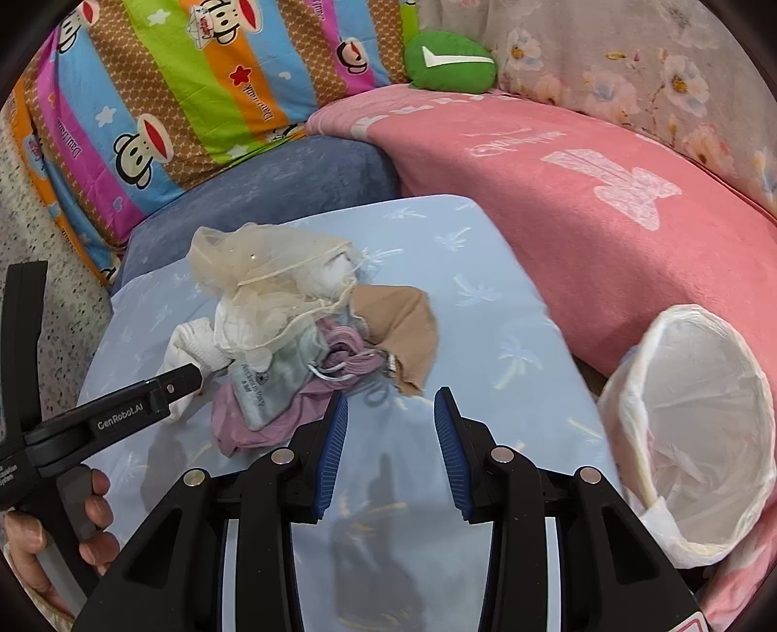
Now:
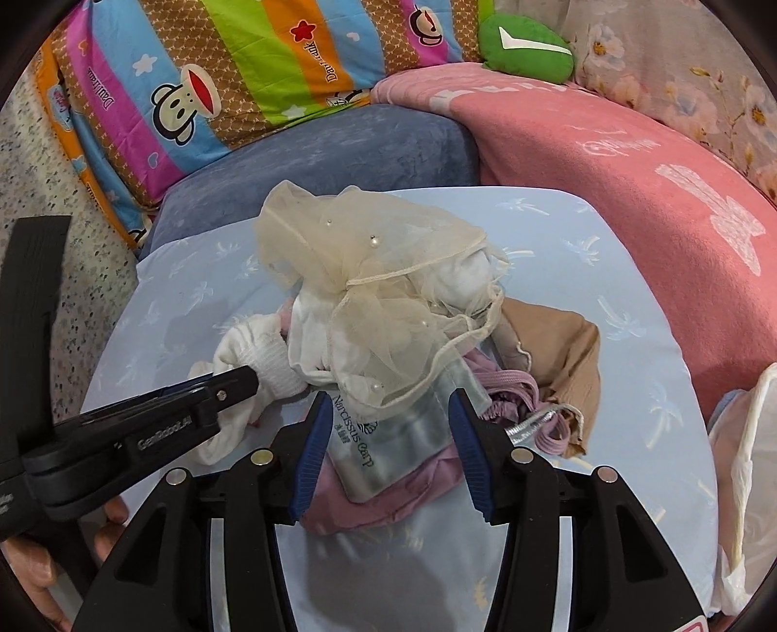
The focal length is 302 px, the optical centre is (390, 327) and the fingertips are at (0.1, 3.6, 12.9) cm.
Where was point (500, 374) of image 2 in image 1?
[333, 330]
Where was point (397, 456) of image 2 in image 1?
[277, 396]
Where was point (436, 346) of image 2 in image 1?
[291, 318]
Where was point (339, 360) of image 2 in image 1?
[242, 338]
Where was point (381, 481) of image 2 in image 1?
[269, 414]
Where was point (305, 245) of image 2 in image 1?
[211, 265]
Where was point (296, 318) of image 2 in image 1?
[218, 316]
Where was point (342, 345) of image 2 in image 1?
[244, 327]
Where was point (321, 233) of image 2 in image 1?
[221, 257]
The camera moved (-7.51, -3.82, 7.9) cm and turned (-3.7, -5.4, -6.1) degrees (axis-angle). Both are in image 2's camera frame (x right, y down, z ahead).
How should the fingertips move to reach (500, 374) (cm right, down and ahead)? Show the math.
In image 1: (333, 330)
Lens distortion: small
Corrected for the turn = (333, 330) rotated by (3.7, 5.4, 6.1) degrees = (363, 306)
Shift in x = 363 − 500 = -137 px
Pixels from centre = 363 − 390 = -27 px
Depth = (focal length × move right − pixels from centre × move ahead) ÷ shift = (302 × (-7.51) − (-27) × 7.9) ÷ (-137) = (-2268.02 − (-213.3)) ÷ (-137) = -2054.72 ÷ (-137) = 15.0 cm
Right of the camera ≈ 5.8 cm
Down from the camera ≈ 2.5 cm
Offset = (right, down, depth) − fingertips = (5.8, 2.5, 15.0) − (0.1, 3.6, 12.9) = (5.7, -1.1, 2.1) cm
Would closing now pinch that exact spot? no
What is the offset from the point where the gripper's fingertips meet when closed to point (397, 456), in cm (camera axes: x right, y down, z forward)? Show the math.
In image 1: (277, 396)
Lens distortion: too large to triangulate
Depth by eye ≈ 15.3 cm
Right of the camera ≈ 0.4 cm
Down from the camera ≈ 7.0 cm
Offset = (right, down, depth) − fingertips = (0.4, 7.0, 15.3) − (0.1, 3.6, 12.9) = (0.3, 3.4, 2.4) cm
Would closing now pinch that exact spot? no
